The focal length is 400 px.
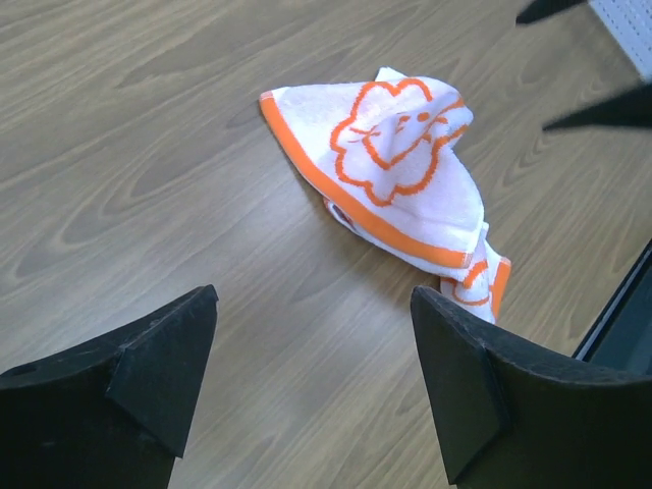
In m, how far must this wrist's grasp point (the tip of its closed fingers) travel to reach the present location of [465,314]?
0.058

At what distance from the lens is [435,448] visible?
1.157ft

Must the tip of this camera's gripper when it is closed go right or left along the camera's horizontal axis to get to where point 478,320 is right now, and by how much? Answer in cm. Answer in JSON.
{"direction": "right", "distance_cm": 4.6}

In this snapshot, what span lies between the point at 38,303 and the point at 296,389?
0.197m

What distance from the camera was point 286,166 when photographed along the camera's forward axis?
1.144 ft

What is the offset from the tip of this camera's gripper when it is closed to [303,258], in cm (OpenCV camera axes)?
(-1.6, -0.9, 19.1)

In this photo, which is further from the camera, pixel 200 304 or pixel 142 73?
pixel 142 73

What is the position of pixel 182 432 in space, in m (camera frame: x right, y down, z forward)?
(-0.043, 0.053, 0.116)

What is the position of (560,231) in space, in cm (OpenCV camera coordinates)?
(26.1, -2.1, 44.4)

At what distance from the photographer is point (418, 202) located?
11.44 inches

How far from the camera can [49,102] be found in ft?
0.964

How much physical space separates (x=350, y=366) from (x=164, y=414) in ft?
0.821

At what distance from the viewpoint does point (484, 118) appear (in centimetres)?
43.4

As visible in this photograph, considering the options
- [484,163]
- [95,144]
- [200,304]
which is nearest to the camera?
[200,304]

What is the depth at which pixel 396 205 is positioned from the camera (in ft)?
0.994

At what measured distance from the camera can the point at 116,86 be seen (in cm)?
31.2

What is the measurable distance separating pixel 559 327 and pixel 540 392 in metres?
0.425

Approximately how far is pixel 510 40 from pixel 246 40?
1.041ft

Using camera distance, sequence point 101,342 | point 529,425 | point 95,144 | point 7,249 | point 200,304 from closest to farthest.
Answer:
point 529,425, point 101,342, point 200,304, point 7,249, point 95,144

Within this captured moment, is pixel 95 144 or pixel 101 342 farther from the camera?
pixel 95 144

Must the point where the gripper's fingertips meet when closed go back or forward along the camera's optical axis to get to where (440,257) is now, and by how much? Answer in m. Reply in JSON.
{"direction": "forward", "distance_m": 0.141}

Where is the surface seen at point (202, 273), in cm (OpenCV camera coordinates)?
(-9.9, 1.8, 31.1)

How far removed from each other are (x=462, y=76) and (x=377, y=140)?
0.560 feet

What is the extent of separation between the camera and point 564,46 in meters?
0.498

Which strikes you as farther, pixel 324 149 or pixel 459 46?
pixel 459 46

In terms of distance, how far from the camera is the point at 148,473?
0.093 metres

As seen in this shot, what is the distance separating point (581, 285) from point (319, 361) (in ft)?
1.033
